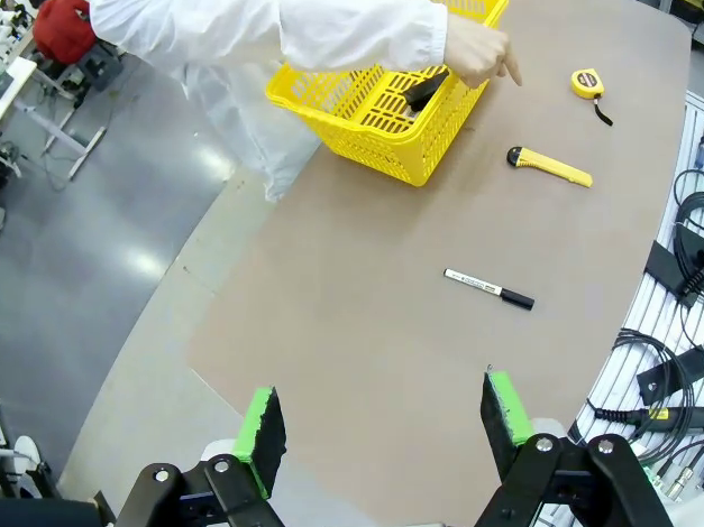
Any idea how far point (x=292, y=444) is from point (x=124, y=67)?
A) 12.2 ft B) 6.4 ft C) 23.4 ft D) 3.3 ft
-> A) 12.2 ft
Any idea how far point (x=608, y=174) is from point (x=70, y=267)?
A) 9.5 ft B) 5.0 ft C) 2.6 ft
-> A) 9.5 ft
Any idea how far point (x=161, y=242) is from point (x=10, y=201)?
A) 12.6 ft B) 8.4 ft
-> B) 8.4 ft
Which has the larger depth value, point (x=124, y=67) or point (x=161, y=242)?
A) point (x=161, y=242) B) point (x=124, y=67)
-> B) point (x=124, y=67)
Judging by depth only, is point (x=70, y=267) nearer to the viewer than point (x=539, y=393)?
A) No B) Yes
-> A) No
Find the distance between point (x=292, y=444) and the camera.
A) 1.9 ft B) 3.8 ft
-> A) 1.9 ft
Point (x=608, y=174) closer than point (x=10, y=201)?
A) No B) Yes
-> B) Yes
